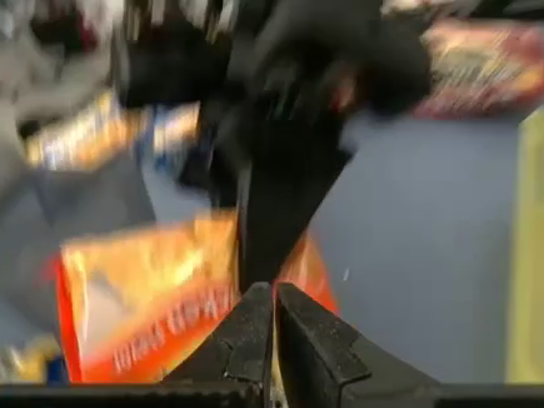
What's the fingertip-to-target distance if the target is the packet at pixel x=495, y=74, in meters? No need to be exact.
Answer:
0.34 meters
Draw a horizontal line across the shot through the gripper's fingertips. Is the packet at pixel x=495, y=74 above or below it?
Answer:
above
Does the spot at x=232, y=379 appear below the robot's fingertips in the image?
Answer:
yes
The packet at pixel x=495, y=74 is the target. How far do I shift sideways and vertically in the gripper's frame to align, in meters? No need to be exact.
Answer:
0.21 meters to the right / 0.06 meters up
